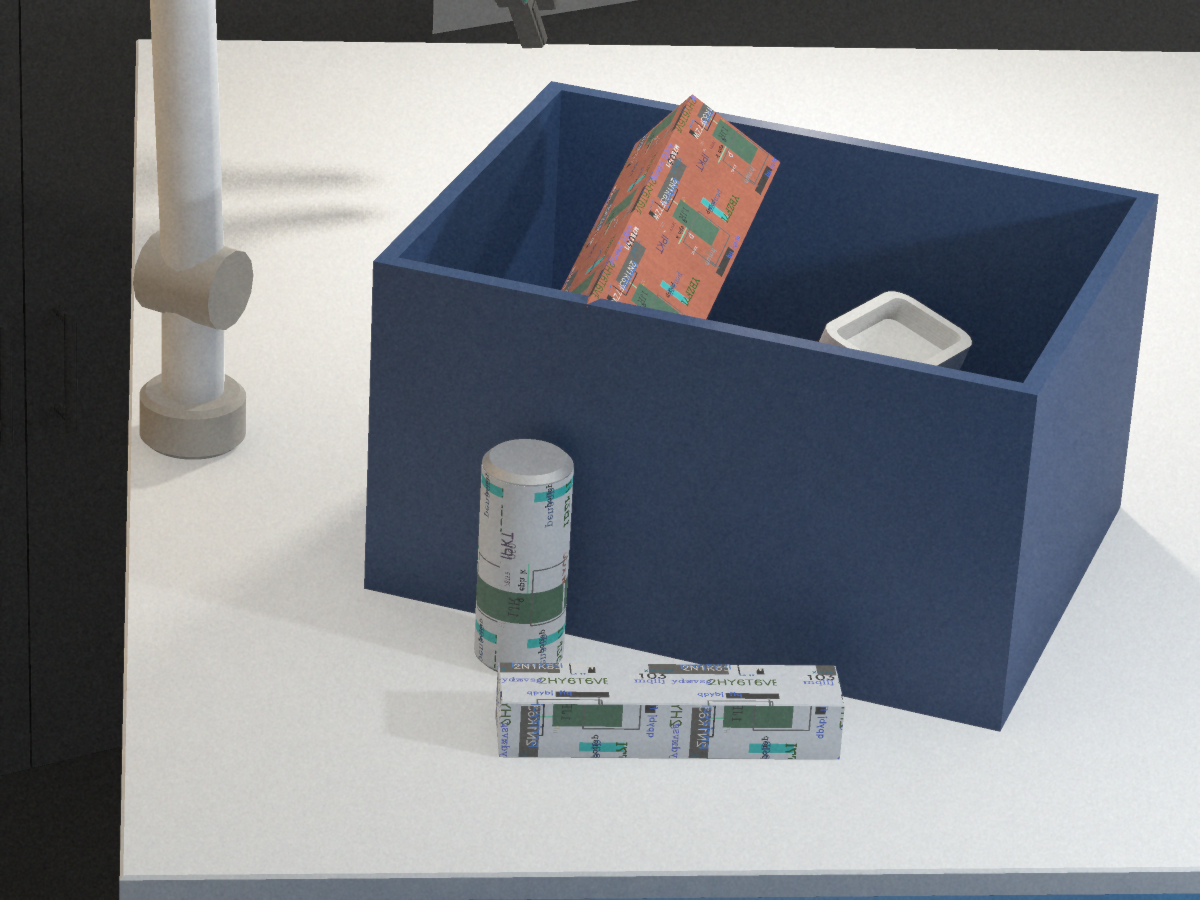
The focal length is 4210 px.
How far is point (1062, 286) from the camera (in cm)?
263.2
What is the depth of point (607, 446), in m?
2.453
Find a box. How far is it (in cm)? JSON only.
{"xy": [675, 215], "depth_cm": 248.4}
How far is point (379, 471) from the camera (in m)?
2.515
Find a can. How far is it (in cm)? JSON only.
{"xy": [523, 553], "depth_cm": 243.0}
